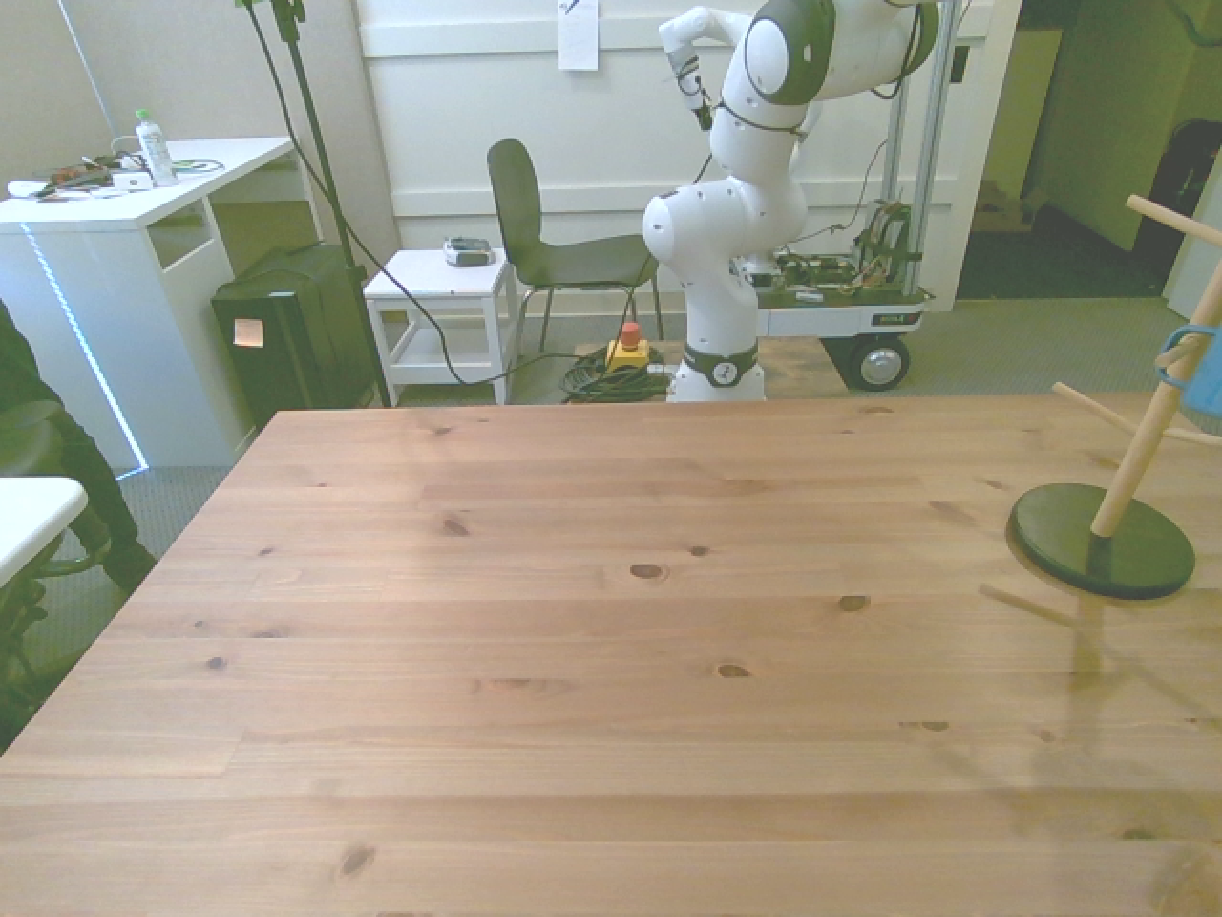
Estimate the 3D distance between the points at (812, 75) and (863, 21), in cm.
6.6
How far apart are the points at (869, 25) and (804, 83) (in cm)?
7.9
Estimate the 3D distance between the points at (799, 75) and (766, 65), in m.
0.036
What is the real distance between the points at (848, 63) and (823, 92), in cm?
3.5
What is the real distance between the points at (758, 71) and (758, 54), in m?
0.017
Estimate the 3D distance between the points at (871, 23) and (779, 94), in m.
0.104
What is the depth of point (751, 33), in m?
0.773
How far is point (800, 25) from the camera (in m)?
0.723
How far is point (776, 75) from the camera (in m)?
0.760
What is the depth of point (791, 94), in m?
0.769
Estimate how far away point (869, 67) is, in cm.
77.2
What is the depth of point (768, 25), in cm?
74.5
